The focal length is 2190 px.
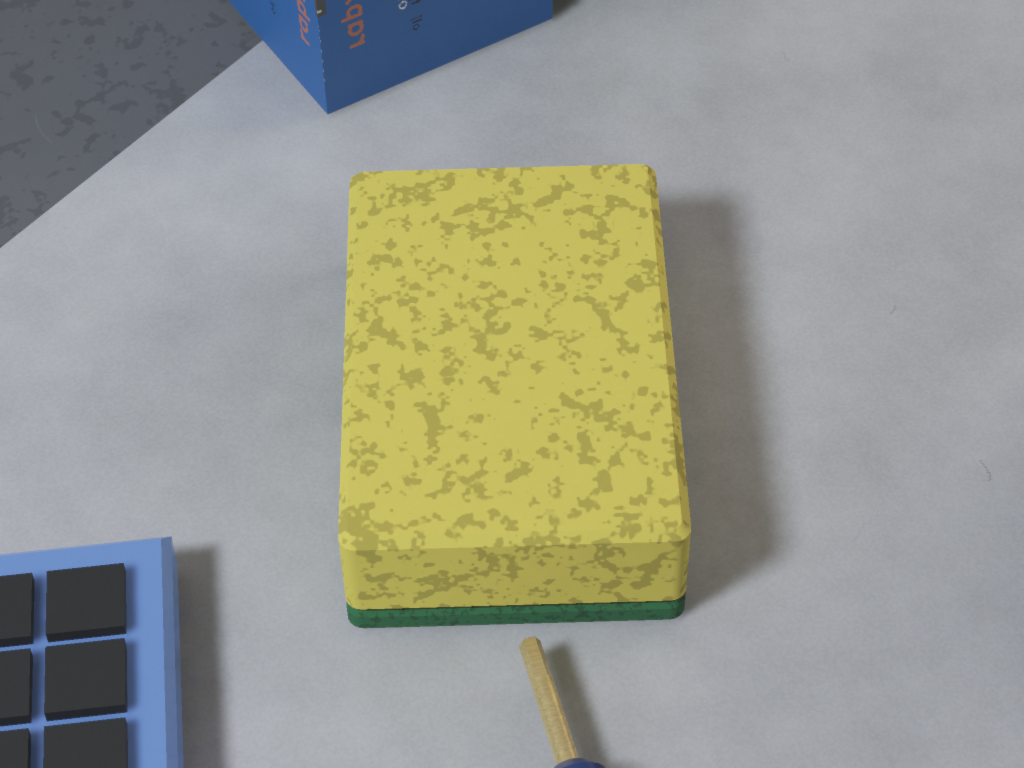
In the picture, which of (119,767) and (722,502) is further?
(722,502)

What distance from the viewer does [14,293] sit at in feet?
1.743

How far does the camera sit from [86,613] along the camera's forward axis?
0.449 m

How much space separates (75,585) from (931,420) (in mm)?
196

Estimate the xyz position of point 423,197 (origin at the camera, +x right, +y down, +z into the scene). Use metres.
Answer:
(-0.021, -0.043, 0.507)

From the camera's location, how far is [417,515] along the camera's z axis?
0.447 meters

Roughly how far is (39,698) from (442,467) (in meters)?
0.094

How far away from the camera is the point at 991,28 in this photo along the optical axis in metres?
0.591

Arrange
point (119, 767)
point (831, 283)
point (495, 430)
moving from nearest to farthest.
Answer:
point (119, 767) < point (495, 430) < point (831, 283)

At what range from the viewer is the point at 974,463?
0.493 metres

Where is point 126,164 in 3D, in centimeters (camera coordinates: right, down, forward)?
(-9.9, -5.6, 56.1)

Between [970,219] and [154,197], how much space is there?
20.5 centimetres

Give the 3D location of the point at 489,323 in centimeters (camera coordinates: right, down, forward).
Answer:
(-0.5, -1.3, 48.1)

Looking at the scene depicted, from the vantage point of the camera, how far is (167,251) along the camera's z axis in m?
0.540

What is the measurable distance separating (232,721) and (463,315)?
102 mm

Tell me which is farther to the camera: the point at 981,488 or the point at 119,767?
the point at 981,488

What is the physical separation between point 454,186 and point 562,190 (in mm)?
25

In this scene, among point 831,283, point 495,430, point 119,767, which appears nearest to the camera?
point 119,767

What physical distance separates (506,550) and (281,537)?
0.203ft

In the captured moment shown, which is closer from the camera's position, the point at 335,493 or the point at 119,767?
the point at 119,767

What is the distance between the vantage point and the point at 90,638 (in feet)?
1.471

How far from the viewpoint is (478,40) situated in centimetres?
58.4

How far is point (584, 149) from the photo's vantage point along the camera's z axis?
562 mm
